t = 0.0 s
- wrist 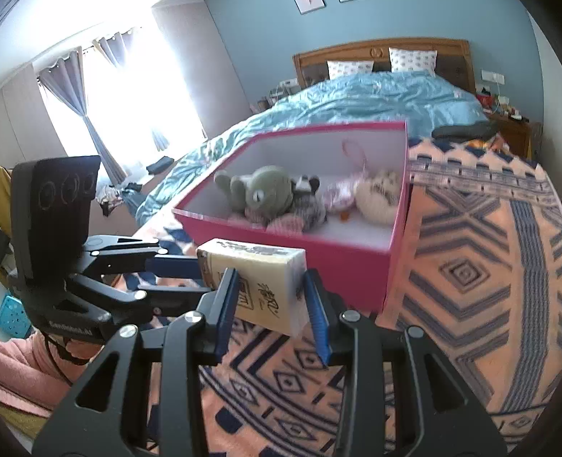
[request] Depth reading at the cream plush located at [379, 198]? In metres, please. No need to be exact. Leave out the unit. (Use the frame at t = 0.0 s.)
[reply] 0.27
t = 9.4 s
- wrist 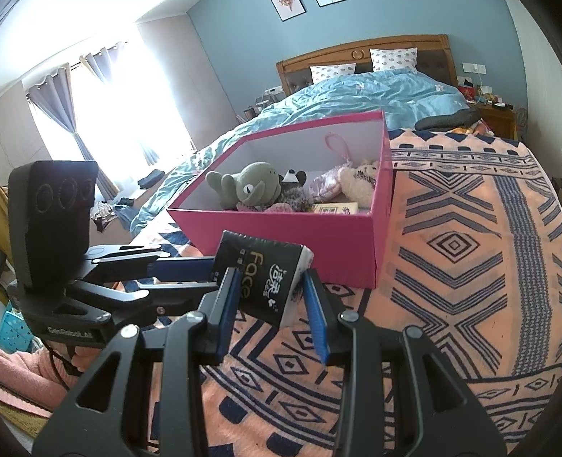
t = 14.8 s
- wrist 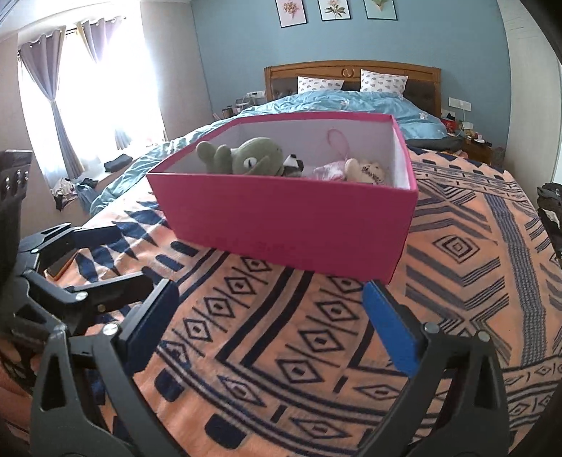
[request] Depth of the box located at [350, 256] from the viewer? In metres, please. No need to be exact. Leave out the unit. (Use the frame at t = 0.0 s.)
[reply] 0.16
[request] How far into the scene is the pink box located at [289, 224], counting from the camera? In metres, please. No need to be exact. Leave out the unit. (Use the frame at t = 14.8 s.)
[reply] 0.19
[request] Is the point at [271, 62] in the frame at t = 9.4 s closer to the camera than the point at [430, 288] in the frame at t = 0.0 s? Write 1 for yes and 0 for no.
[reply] 0
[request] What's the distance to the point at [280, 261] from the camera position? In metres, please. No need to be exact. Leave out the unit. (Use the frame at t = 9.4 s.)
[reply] 0.12
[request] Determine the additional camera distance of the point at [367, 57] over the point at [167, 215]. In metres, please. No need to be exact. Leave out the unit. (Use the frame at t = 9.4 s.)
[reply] 0.84
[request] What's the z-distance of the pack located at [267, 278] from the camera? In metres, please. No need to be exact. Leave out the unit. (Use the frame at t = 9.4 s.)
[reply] 0.12
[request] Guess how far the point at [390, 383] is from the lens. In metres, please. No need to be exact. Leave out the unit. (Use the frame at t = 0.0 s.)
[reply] 0.15
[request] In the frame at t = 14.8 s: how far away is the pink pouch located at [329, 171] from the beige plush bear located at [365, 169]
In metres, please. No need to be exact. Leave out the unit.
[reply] 0.05
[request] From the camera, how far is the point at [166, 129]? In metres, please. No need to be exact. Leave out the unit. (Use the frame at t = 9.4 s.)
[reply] 2.15
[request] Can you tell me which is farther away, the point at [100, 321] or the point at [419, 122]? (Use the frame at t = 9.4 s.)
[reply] point at [419, 122]
